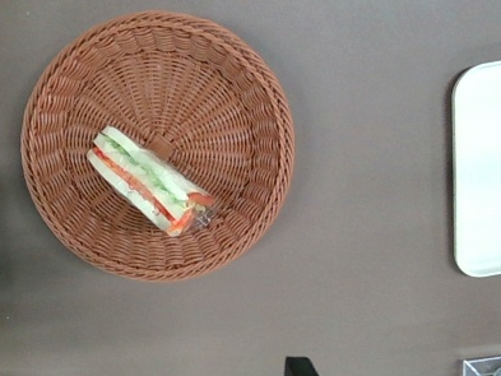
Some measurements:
Of the two sideways gaps around the sandwich, is the gap to the left border the smaller one?

yes

If the camera rolled a full turn around its lens axis, which side of the image would the basket at column 174, row 79 be on, right or left?

left

Rotate the picture 90 degrees clockwise: which edge, top or bottom, is the sandwich now closer to?

top

